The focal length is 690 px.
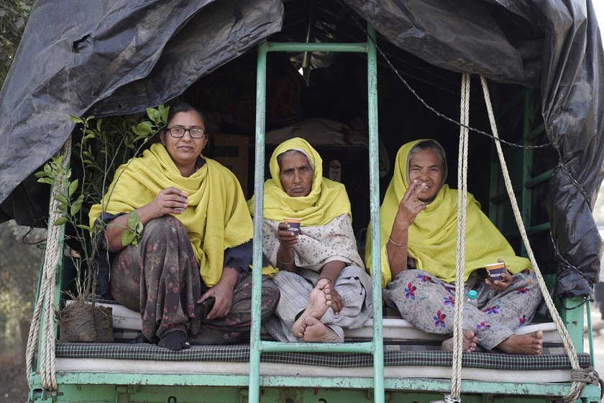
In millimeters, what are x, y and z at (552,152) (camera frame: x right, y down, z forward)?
(1303, -256, 3604)

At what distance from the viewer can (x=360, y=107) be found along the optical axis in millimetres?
5016

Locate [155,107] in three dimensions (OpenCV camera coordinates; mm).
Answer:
(-668, -428, 3162)

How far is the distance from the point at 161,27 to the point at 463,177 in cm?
146

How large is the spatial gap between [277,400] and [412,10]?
1.80m

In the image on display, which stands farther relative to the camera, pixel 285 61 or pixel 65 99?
pixel 285 61

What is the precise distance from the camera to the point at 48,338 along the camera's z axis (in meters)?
2.85

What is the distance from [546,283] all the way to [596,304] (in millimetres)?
14219

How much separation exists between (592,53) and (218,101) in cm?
245

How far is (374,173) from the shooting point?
2965 mm

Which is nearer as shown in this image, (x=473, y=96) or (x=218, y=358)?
(x=218, y=358)

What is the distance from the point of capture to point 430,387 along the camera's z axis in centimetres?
286

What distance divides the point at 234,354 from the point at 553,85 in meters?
1.87

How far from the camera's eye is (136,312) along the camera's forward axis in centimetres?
324

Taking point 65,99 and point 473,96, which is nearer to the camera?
point 65,99

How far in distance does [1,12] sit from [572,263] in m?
3.66

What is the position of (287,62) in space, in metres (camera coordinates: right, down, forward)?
(-0.10, -0.98, 4.90)

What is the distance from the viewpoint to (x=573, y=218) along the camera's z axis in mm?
3156

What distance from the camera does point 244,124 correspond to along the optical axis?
187 inches

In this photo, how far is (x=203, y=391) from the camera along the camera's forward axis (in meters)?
3.04

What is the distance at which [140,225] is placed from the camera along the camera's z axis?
297 centimetres
